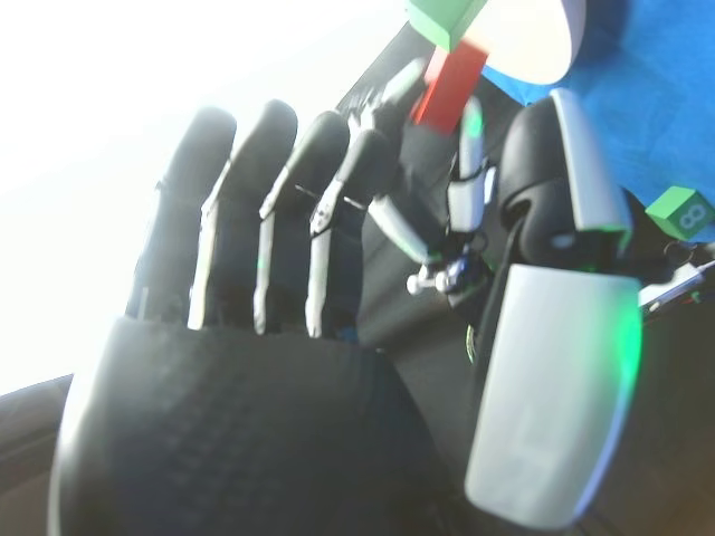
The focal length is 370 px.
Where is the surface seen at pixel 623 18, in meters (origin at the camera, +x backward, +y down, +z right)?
(-0.188, -0.146, 0.134)

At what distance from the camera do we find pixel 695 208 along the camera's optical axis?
0.285 m

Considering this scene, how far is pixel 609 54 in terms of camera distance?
8.73 inches

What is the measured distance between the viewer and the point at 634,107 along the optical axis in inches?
9.92

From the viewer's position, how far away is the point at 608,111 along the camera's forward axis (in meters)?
0.282

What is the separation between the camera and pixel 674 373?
1.683ft

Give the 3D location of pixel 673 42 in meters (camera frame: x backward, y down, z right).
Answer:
(-0.179, -0.127, 0.153)

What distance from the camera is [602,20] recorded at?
0.201 meters

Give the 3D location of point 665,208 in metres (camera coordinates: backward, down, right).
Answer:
(-0.296, -0.071, 0.241)

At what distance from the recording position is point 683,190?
291 mm

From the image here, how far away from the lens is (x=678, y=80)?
0.651ft

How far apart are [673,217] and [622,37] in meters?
0.157

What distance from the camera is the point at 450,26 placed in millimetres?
170
